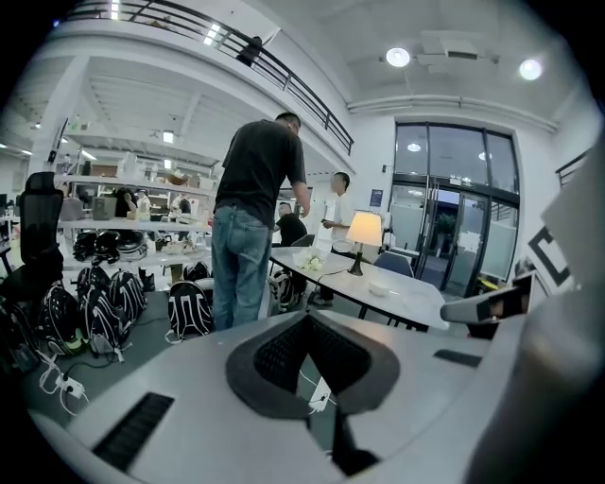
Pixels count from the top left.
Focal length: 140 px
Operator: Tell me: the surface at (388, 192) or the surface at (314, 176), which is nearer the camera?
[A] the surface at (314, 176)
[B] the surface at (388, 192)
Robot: [B]
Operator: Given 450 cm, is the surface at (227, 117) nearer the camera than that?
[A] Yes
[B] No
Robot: [A]
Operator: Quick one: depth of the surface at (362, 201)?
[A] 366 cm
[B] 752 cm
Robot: [A]
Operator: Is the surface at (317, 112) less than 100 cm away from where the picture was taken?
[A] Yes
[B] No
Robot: [B]
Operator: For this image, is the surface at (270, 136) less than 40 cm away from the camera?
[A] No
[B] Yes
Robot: [A]
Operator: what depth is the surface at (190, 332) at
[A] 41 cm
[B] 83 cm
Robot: [B]
